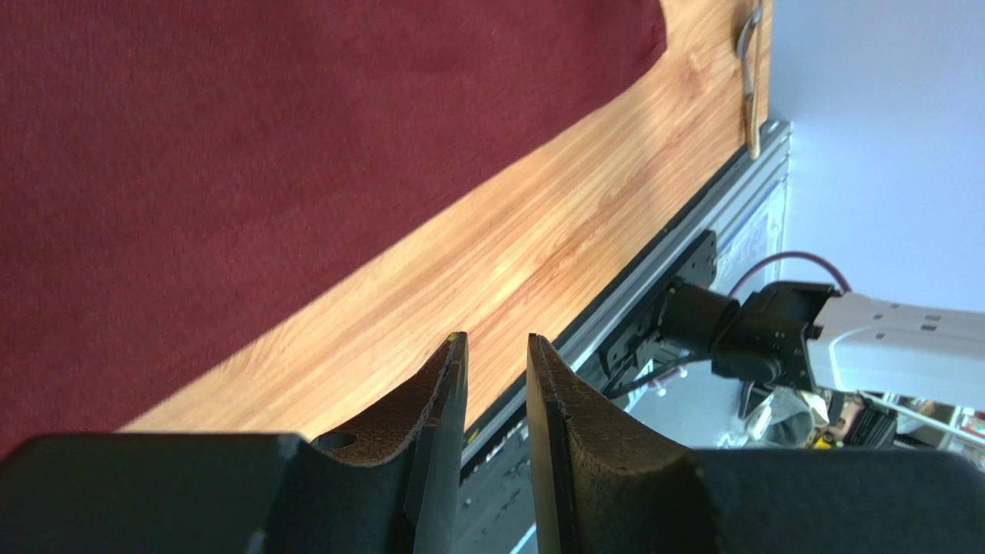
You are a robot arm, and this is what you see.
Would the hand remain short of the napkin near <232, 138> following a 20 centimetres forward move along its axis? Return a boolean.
False

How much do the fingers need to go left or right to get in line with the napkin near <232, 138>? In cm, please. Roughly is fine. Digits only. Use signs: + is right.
-11

